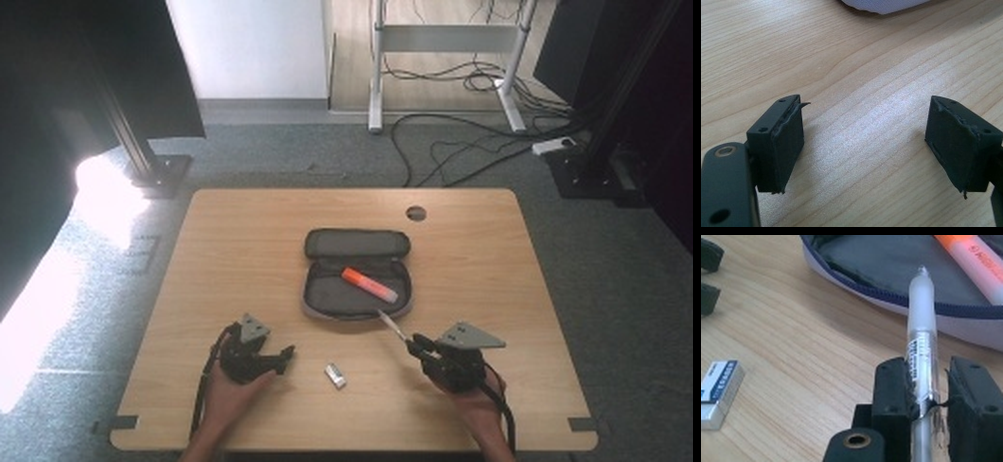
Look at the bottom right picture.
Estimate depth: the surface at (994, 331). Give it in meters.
0.17 m.
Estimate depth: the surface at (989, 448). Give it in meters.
0.07 m.
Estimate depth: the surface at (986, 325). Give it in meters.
0.17 m.
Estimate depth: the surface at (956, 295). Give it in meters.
0.23 m.
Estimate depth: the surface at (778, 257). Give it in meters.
0.33 m.
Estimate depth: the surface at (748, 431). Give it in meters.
0.19 m.
